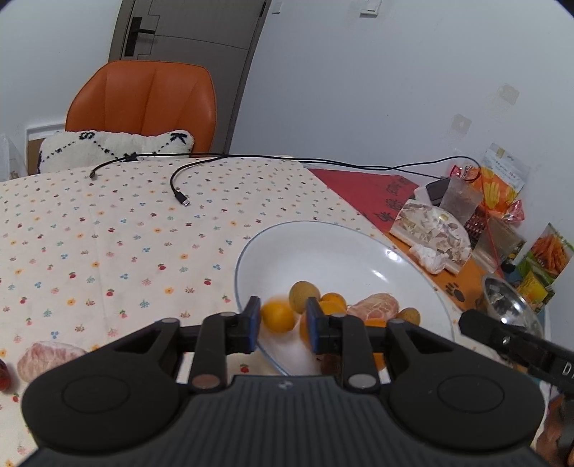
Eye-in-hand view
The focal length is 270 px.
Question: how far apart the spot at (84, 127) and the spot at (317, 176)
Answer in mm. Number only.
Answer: 666

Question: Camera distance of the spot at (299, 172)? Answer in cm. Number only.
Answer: 50.4

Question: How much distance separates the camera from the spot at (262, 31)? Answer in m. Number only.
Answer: 1.282

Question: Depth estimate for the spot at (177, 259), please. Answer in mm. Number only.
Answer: 236

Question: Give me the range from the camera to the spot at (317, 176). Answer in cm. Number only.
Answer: 52.8

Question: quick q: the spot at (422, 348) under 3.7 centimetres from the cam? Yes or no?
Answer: no

